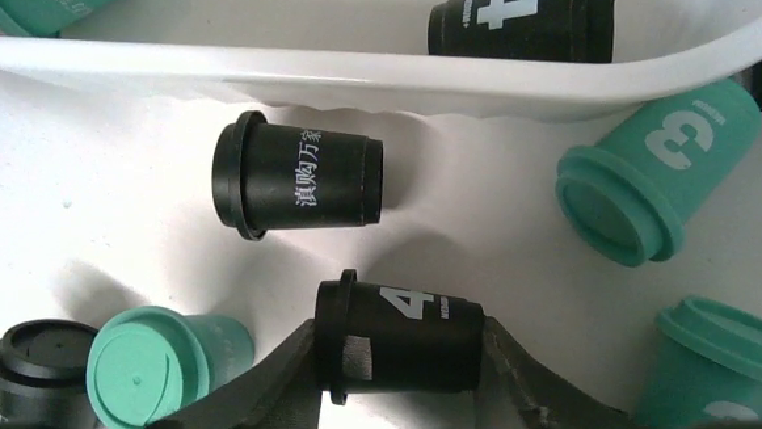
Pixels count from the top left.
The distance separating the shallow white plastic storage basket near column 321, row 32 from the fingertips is ten centimetres.
